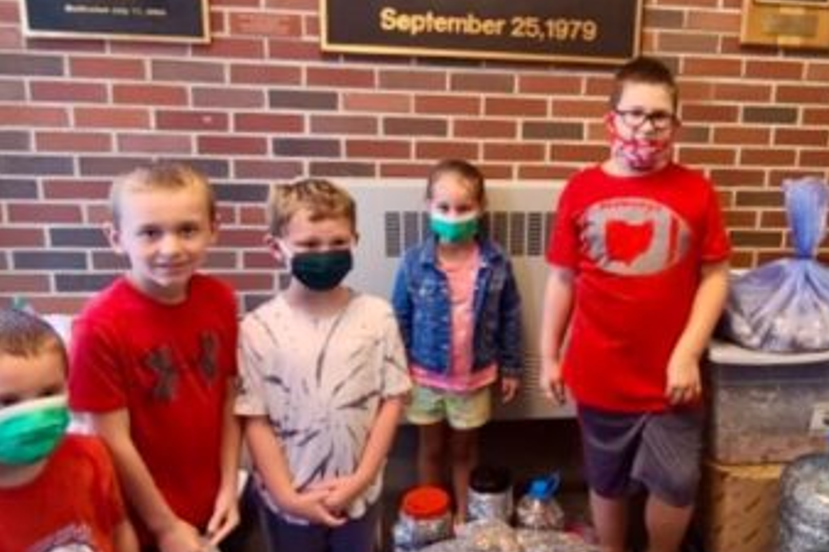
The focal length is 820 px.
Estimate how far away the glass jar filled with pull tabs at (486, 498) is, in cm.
227.1
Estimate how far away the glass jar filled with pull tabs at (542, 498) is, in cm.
228.9
